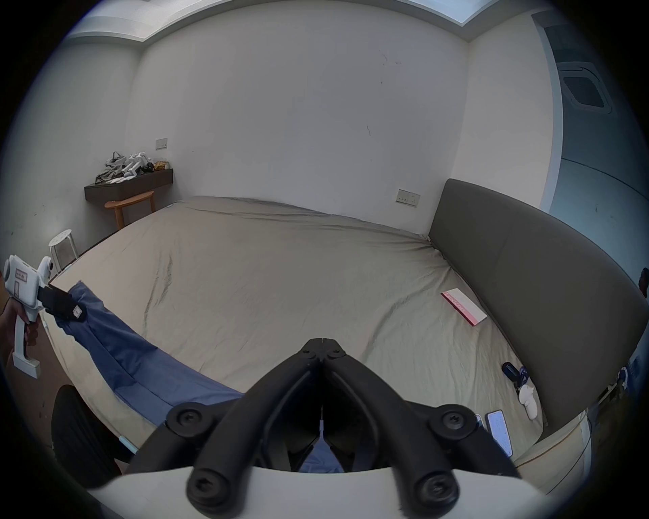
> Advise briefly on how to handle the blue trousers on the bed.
Grip the fabric and lift gently
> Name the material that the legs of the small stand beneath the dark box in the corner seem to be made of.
Wood
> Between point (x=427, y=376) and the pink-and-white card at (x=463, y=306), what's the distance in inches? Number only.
17
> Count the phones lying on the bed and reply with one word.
One
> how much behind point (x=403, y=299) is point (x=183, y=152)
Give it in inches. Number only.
21
